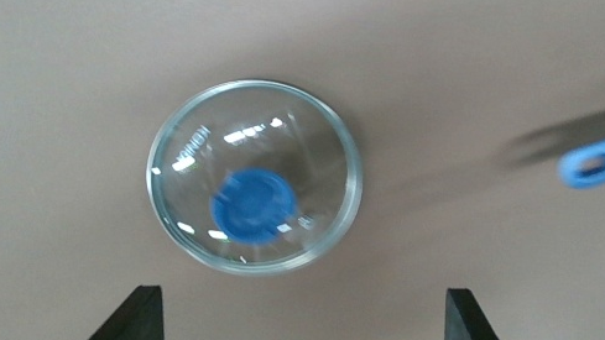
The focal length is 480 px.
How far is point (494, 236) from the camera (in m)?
0.444
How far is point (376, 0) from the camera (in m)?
0.376
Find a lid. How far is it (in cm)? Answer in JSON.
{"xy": [255, 176], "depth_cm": 37.2}
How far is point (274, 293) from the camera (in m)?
0.437
